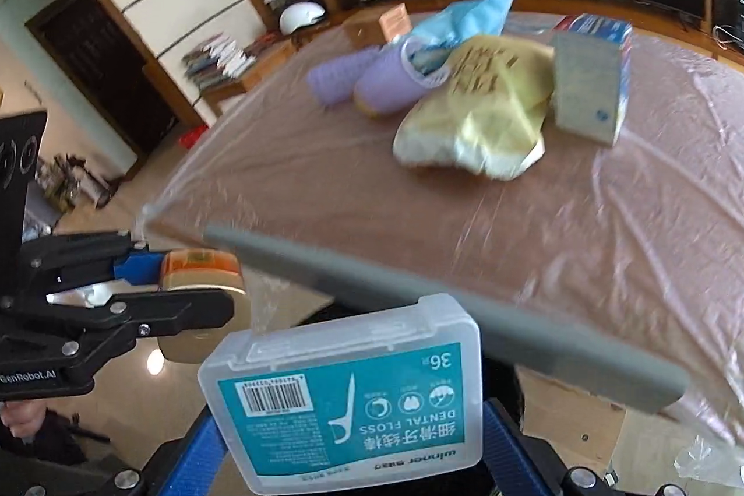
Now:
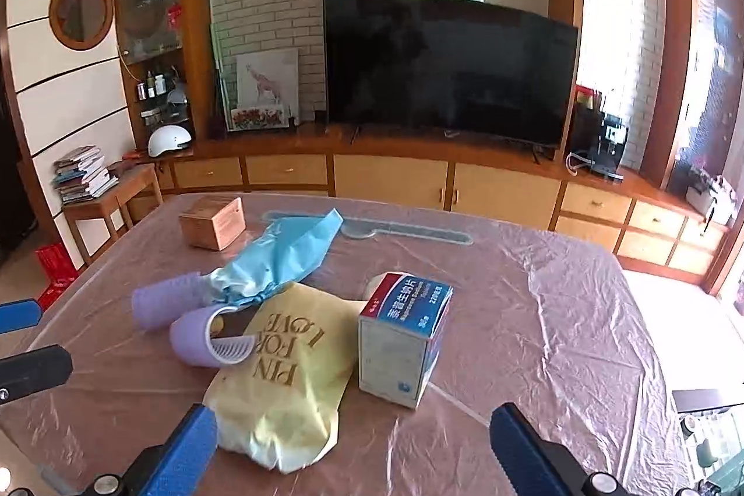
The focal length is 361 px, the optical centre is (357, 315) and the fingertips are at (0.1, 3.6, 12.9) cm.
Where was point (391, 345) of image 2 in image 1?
[589, 61]
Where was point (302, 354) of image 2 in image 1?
[501, 69]
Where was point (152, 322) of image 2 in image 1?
[333, 92]
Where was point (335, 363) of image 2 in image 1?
[533, 93]
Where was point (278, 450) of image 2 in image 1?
[485, 151]
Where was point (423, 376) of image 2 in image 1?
[618, 108]
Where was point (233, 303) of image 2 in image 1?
[422, 53]
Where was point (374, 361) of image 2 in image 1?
[572, 84]
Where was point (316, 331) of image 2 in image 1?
[511, 55]
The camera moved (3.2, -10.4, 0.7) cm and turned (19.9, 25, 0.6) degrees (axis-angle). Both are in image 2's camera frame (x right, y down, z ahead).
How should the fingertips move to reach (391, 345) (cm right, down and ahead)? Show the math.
Same point in image 1: (589, 61)
Lens distortion: too large to triangulate
Depth ≈ 21.4 cm
Right of the camera = (x - centre x) · depth / focal length = (391 - 357) · 21.4 / 361 = 2.0 cm
Down from the camera = (y - centre y) · depth / focal length = (345 - 315) · 21.4 / 361 = 1.8 cm
Offset = (right, down, depth) - fingertips = (2.0, 1.8, 21.4) - (0.1, 3.6, 12.9) = (1.9, -1.8, 8.5) cm
Between the fingers? no
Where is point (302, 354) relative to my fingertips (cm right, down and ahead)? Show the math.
Same point in image 1: (501, 69)
Lens distortion: too large to triangulate
Depth ≈ 22.2 cm
Right of the camera = (x - centre x) · depth / focal length = (302 - 357) · 22.2 / 361 = -3.4 cm
Down from the camera = (y - centre y) · depth / focal length = (354 - 315) · 22.2 / 361 = 2.4 cm
Offset = (right, down, depth) - fingertips = (-3.4, 2.4, 22.2) - (0.1, 3.6, 12.9) = (-3.5, -1.2, 9.3) cm
Between the fingers? no
